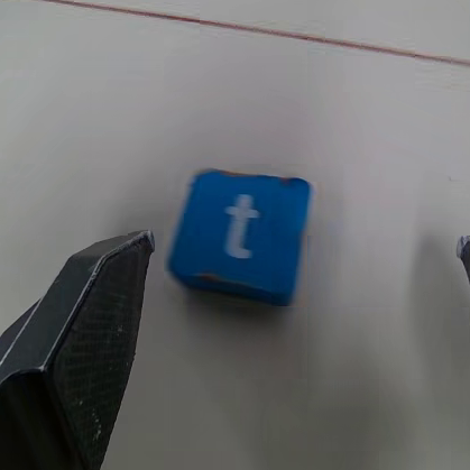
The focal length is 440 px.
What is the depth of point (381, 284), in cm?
10.8
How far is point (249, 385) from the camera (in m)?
0.097
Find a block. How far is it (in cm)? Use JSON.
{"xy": [239, 237], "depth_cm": 10.1}
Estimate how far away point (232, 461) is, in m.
0.089
